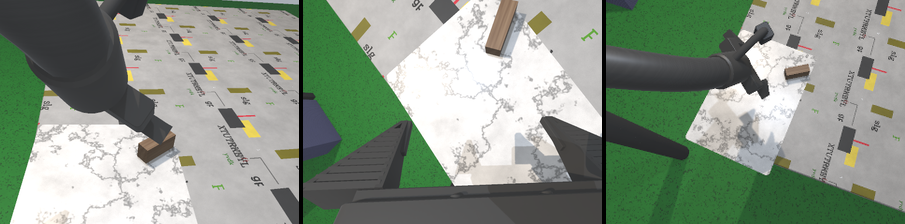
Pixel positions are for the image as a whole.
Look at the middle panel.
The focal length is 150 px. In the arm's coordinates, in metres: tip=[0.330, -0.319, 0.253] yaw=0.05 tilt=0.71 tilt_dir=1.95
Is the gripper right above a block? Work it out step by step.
Block: at (501, 27)
Going straight down, the gripper lands at: (486, 110)
Offset right in the picture ≈ 0.025 m
Offset up in the picture ≈ 0.120 m
Picture right, in the arm's axes = (cos(yaw), sin(yaw)) = (cos(0.05), sin(0.05)) = (0.999, 0.050)
Picture up, in the arm's axes = (-sin(yaw), cos(yaw)) = (-0.050, 0.999)
Move = offset right * picture right + offset up * picture up = 0.025 * (0.999, 0.050) + 0.120 * (-0.050, 0.999) = (0.019, 0.121) m
New position = tip + move = (0.330, -0.319) + (0.019, 0.121) = (0.349, -0.198) m
Distance to move = sqrt(0.019^2 + 0.121^2) = 0.122 m
Lined up (within 0.02 m)? 0.122 >= 0.02, so no
